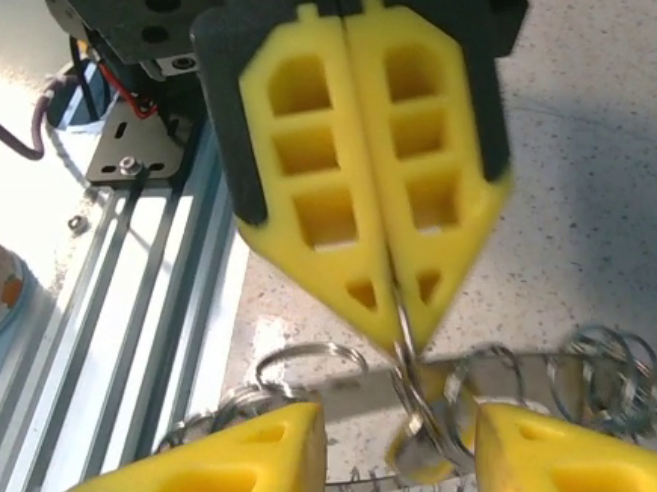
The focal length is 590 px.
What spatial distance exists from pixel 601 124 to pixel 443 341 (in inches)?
6.91

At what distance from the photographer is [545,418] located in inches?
3.19

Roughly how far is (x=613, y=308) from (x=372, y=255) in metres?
0.24

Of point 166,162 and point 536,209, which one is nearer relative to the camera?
point 536,209

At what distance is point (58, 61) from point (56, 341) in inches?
10.55

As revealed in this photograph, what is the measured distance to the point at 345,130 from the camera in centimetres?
10.2

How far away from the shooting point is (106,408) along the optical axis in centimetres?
33.3

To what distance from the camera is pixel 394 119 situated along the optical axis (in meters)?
0.10

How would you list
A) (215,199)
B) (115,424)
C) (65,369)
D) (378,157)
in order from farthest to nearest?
(215,199) → (65,369) → (115,424) → (378,157)

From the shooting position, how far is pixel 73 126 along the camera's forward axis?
1.505 feet

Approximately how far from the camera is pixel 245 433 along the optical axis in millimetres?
83

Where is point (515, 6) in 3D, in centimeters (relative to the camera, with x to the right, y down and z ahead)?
(4.8, -6.1, 14.4)

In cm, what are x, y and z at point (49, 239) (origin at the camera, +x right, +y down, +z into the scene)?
(-17.9, -0.5, 40.2)

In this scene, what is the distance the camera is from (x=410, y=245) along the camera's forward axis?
0.10m

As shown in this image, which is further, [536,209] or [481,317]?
[536,209]

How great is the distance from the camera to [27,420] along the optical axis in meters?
0.34

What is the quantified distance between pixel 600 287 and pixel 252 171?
254 millimetres

